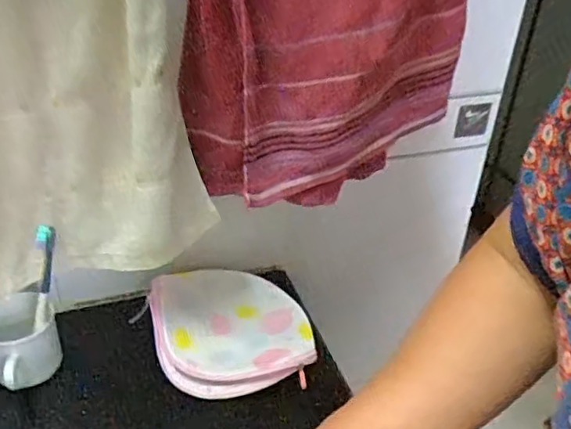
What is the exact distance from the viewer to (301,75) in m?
0.51

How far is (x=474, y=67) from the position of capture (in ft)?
2.33

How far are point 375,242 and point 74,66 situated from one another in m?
0.52

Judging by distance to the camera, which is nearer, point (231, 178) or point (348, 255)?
point (231, 178)

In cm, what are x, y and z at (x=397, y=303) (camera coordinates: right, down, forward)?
(18.1, 14.3, 92.9)

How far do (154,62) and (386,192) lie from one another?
43.9cm

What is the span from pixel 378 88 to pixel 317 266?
38.2 centimetres

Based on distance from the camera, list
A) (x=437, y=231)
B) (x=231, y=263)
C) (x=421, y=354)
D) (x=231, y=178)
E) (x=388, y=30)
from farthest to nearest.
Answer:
(x=437, y=231) → (x=231, y=263) → (x=231, y=178) → (x=388, y=30) → (x=421, y=354)

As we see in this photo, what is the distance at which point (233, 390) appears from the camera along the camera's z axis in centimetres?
62.8

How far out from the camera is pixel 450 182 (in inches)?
33.10

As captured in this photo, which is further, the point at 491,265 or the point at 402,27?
the point at 402,27

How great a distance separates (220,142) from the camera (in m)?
0.58

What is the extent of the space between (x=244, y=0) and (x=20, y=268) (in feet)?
1.11

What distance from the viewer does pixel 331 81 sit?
1.677 ft

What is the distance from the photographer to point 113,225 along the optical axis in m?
0.57

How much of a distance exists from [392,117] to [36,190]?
0.34 metres

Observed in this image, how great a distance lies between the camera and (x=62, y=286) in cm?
68.9

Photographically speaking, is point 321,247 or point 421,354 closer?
point 421,354

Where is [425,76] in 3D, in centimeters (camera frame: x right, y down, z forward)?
(13.4, -13.2, 55.1)

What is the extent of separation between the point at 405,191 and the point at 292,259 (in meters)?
0.19

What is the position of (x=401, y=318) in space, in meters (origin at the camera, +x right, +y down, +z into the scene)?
(0.189, 0.169, 0.940)

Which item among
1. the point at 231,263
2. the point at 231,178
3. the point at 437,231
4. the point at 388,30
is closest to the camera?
the point at 388,30

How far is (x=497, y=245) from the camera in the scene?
15.38 inches
